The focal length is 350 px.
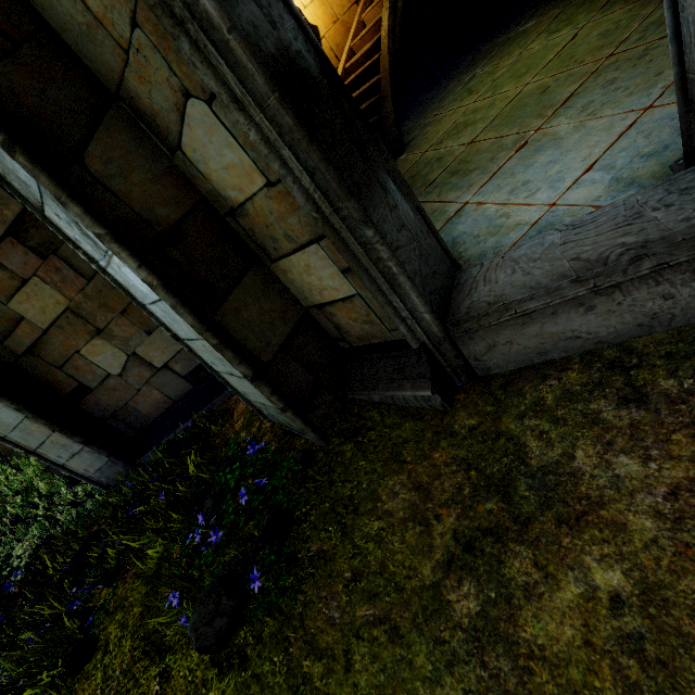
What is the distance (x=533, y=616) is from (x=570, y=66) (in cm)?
573

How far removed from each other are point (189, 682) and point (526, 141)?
557 cm

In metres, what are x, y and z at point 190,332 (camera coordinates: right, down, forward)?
(-1.14, -0.11, 2.52)

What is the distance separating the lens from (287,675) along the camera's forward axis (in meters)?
1.89

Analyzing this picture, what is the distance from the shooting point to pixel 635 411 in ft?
6.13

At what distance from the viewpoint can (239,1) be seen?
1534mm

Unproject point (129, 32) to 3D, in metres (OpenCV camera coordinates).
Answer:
(-1.04, -1.51, 1.67)

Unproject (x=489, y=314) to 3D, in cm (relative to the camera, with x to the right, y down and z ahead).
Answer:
(92, -22, 226)

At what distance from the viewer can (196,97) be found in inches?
70.1

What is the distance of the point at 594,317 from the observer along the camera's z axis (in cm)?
205

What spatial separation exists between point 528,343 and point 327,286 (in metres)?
1.43

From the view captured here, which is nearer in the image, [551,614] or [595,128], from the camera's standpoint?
[551,614]

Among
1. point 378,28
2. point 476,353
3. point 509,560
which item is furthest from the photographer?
point 378,28

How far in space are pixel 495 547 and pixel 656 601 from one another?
24.9 inches

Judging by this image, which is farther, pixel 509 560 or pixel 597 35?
pixel 597 35

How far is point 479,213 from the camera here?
3574 mm

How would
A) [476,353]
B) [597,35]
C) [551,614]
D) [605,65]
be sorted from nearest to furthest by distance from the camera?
[551,614] → [476,353] → [605,65] → [597,35]

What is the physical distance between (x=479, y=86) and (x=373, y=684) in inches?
311

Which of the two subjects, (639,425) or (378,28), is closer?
(639,425)

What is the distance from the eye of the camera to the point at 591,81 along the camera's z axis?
3750 millimetres

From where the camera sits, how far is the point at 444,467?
2295 mm

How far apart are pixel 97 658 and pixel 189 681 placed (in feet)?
4.72

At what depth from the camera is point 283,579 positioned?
214 centimetres
